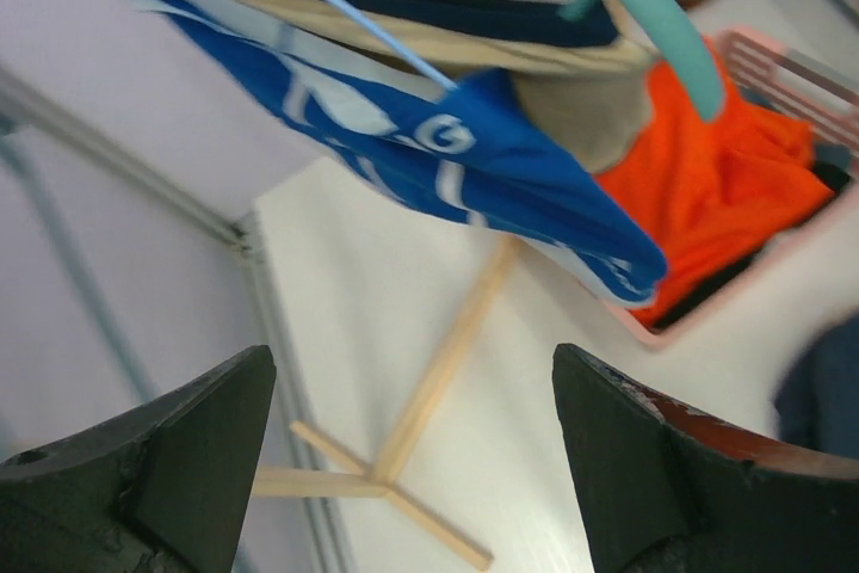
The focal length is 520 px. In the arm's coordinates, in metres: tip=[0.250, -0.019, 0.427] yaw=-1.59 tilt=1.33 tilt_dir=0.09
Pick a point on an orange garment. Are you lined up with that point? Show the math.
Orange garment: at (714, 184)
Going straight down, the gripper lands at: (586, 468)
Gap right in the picture ≈ 0.153 m
Gap up in the picture ≈ 0.227 m
Picture right, in the arm's axes = (cos(yaw), sin(yaw)) = (cos(-1.59), sin(-1.59)) = (-0.019, -1.000)
Picture up, in the arm's axes = (-sin(yaw), cos(yaw)) = (1.000, -0.019)
Move = gap right · picture right + gap up · picture up = 0.153 · (-0.019, -1.000) + 0.227 · (1.000, -0.019) = (0.224, -0.157) m
Target = tip + move = (0.250, -0.019) + (0.224, -0.157) = (0.474, -0.176) m
Length of the move = √(0.224² + (-0.157)²) = 0.274 m
Lined up (within 0.02 m)? 0.274 ≥ 0.02, so no
